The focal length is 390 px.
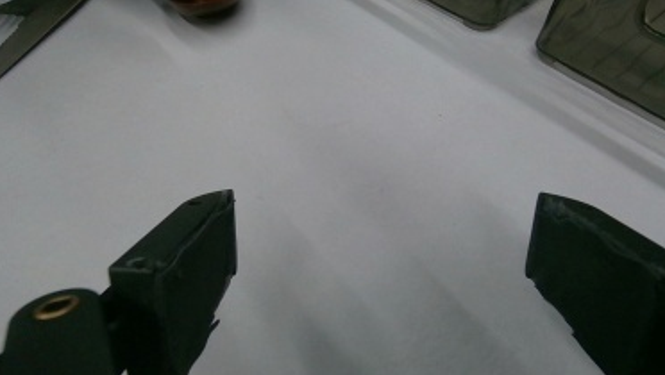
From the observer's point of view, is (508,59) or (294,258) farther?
(508,59)

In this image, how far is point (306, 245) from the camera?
5.25 inches

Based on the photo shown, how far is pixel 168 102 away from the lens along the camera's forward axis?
0.591 ft

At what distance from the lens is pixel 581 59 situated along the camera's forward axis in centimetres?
17.0

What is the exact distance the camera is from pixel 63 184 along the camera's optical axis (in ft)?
0.511

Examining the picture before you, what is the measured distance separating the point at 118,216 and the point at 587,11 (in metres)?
0.205

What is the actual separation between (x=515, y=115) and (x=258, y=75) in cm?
11.9

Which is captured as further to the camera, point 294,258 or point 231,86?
point 231,86

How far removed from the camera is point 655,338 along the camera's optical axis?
0.196ft

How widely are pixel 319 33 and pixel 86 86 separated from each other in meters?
0.118

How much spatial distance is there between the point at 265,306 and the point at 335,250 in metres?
0.028

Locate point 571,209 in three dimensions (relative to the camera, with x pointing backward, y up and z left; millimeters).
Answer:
(-78, -5, -49)

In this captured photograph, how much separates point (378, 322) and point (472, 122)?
0.305 ft

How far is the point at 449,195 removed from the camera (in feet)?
0.463

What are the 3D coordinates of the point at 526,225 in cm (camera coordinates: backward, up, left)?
(-13.2, -1.3, -6.7)

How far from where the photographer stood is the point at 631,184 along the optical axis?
140mm

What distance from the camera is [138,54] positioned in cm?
20.3

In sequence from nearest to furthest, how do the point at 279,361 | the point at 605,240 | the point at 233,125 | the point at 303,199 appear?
the point at 605,240
the point at 279,361
the point at 303,199
the point at 233,125

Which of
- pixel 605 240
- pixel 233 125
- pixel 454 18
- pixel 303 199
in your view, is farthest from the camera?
pixel 454 18

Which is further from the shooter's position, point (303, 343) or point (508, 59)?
point (508, 59)

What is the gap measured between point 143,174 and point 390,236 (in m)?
0.100

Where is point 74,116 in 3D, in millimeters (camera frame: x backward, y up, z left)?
(-178, 32, 117)

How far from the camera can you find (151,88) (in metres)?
0.187
